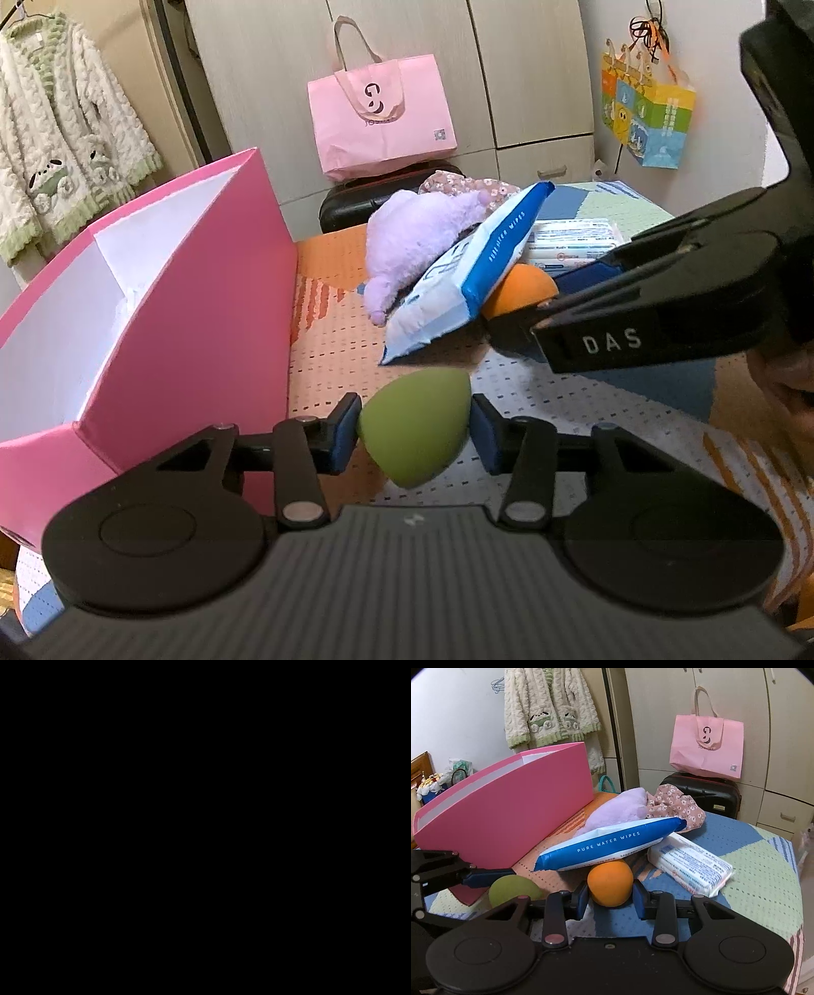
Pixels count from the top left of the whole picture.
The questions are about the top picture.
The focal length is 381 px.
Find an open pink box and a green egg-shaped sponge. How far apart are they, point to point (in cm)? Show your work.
Open pink box: pixel (204, 305), depth ~ 13.2 cm
Green egg-shaped sponge: pixel (410, 424), depth ~ 12.8 cm
Offset across the image ~ 9.0 cm
Depth offset = 13.2 - 12.8 = 0.4 cm
Total distance = sqrt(offset across the image**2 + depth offset**2) = sqrt(9.0**2 + 0.4**2) = 9.0 cm
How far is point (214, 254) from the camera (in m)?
0.153
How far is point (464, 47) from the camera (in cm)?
80.4
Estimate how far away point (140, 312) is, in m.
0.090
